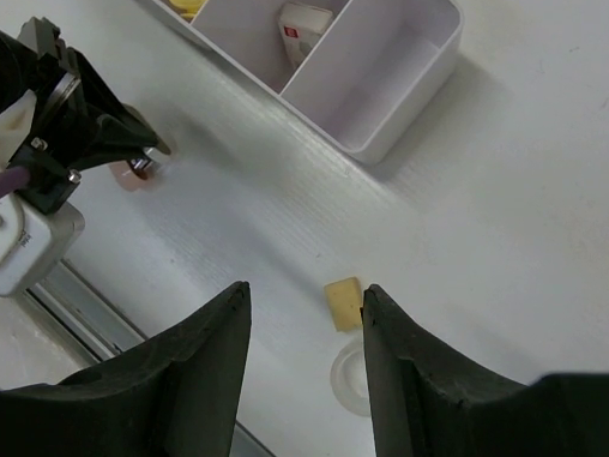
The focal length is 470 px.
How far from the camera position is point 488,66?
0.300 meters

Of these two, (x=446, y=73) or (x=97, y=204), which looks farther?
(x=97, y=204)

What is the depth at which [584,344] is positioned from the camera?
0.285m

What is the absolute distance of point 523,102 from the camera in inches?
11.58

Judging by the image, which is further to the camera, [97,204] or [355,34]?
[97,204]

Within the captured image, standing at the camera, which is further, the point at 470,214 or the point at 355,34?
the point at 470,214

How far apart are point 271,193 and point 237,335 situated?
0.222m

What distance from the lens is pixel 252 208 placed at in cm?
34.6

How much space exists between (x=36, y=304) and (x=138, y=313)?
10.0 centimetres

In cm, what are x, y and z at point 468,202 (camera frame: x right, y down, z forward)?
(10.7, -1.7, 30.4)

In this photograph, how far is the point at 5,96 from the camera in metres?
0.221

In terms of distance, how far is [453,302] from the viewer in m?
0.307

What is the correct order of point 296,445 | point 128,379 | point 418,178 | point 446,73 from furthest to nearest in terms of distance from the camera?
point 296,445
point 418,178
point 446,73
point 128,379

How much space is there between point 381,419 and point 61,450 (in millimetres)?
64

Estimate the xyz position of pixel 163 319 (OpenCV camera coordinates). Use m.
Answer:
(-0.109, 0.071, 0.368)

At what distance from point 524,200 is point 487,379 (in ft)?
0.824

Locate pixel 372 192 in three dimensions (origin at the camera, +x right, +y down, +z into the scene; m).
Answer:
(0.047, -0.025, 0.322)

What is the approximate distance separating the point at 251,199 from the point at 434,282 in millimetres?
142

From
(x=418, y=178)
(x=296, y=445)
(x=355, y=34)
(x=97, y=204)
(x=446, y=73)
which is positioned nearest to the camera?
(x=355, y=34)

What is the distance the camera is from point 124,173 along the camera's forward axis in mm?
351

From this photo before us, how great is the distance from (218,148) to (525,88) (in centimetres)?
21.5

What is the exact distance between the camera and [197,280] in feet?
1.179

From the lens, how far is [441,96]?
1.012 ft
